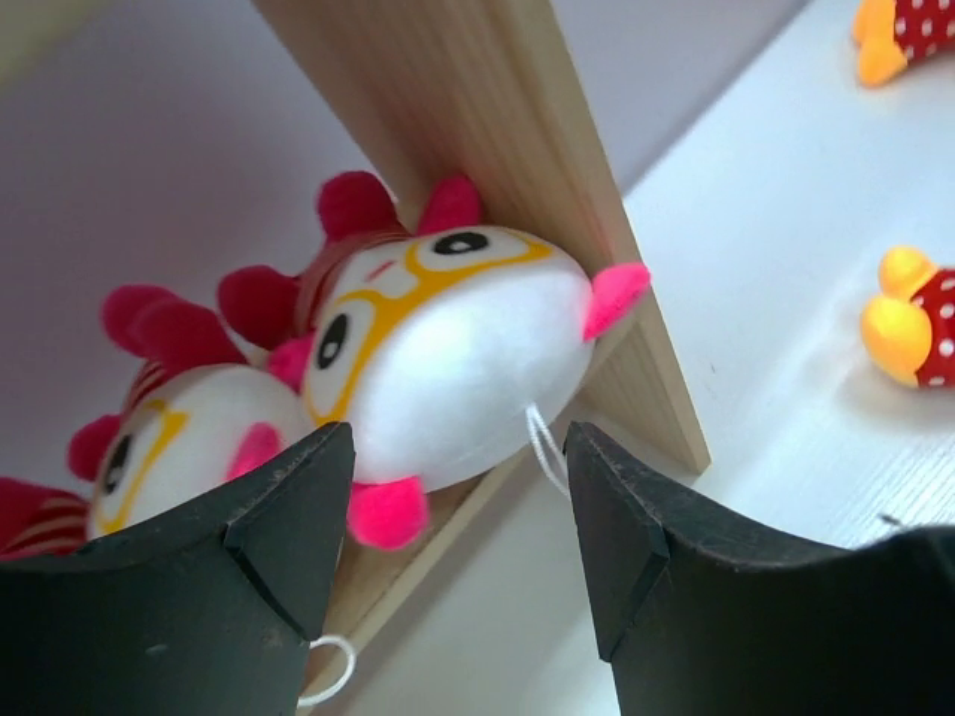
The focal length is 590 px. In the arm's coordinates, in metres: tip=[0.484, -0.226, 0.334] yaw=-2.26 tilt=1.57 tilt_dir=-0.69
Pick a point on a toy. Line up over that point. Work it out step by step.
Toy: at (910, 319)
Going straight down, the gripper lands at: (692, 665)
Error right in the picture ≈ 0.179 m
Error up in the picture ≈ 0.158 m
Picture right, in the arm's axes = (cos(yaw), sin(yaw)) = (cos(-2.26), sin(-2.26)) = (-0.636, -0.772)
Picture up, in the arm's axes = (-sin(yaw), cos(yaw)) = (0.772, -0.636)
Move = error right * picture right + error up * picture up = 0.179 * (-0.636, -0.772) + 0.158 * (0.772, -0.636) = (0.008, -0.239) m
New position = tip + move = (0.484, -0.226) + (0.008, -0.239) = (0.492, -0.465) m
Distance to move = sqrt(0.008^2 + (-0.239)^2) = 0.239 m
Already lined up (within 0.02 m)? 0.239 >= 0.02, so no
